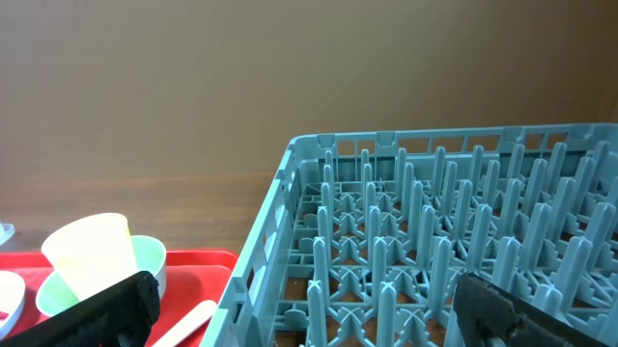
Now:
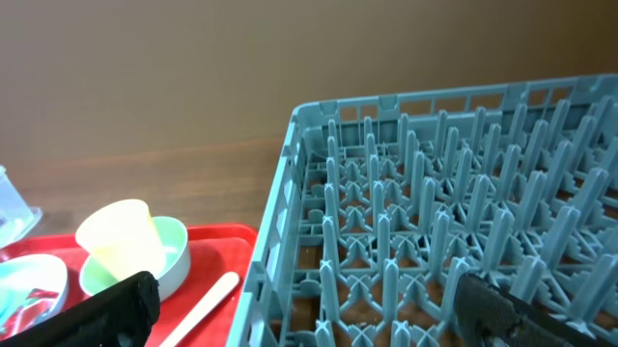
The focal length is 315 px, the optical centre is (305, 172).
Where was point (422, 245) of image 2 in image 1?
[420, 281]
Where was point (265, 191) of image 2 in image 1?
[255, 220]
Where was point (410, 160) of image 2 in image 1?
[408, 192]
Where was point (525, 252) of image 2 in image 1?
[533, 292]
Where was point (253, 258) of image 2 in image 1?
[233, 274]
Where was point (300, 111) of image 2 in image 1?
[297, 141]
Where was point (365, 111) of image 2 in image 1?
[362, 145]
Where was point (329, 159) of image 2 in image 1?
[324, 184]
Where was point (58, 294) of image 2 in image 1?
[8, 315]
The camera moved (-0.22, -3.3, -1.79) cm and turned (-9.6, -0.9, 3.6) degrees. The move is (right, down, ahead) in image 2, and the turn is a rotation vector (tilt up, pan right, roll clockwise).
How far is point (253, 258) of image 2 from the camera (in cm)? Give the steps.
Match in image 1: (233, 274)
Lens distortion: small
Without the rotation = (233, 274) rotated by (9.6, 0.9, -3.6) degrees = (246, 222)
Parallax in y = 222 − 258 = -36 px
Pixels from centre = 222 − 172 = 50 px
Depth = (focal length × move down − pixels from centre × move ahead) ÷ parallax = (315 × (-3.3) − 50 × (-1.79)) ÷ (-36) = (-1039.5 − (-89.5)) ÷ (-36) = -950 ÷ (-36) = 26.4 cm
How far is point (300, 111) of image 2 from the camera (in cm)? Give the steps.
Match in image 1: (297, 141)
Lens distortion: small
Without the rotation = (297, 141) rotated by (9.6, 0.9, -3.6) degrees = (298, 87)
Parallax in y = 87 − 111 = -24 px
Pixels from centre = 87 − 172 = -85 px
Depth = (focal length × move down − pixels from centre × move ahead) ÷ parallax = (315 × (-3.3) − (-85) × (-1.79)) ÷ (-24) = (-1039.5 − 152.15) ÷ (-24) = -1191.65 ÷ (-24) = 49.7 cm
